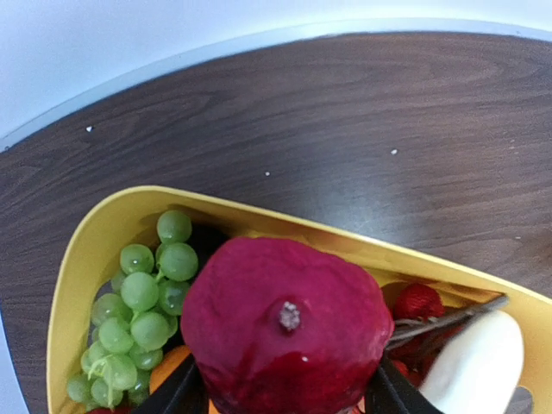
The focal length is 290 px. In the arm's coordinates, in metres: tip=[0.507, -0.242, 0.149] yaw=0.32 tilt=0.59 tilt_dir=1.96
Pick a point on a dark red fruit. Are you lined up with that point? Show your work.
Dark red fruit: pixel (286, 325)
Where the gripper would land: (286, 366)
Error right in the picture ≈ 0.001 m
Error up in the picture ≈ 0.023 m
Picture right, in the arm's axes = (cos(yaw), sin(yaw)) = (cos(0.32), sin(0.32)) = (0.949, 0.315)
Picture up, in the arm's axes = (-sin(yaw), cos(yaw)) = (-0.315, 0.949)
Move = error right × picture right + error up × picture up = 0.001 × (0.949, 0.315) + 0.023 × (-0.315, 0.949) = (-0.006, 0.022) m
New position = tip + move = (0.507, -0.242) + (-0.006, 0.022) = (0.501, -0.220) m
Length of the move = √((-0.006)² + 0.022²) = 0.023 m
Lined up (within 0.02 m)? 0.023 ≥ 0.02, so no
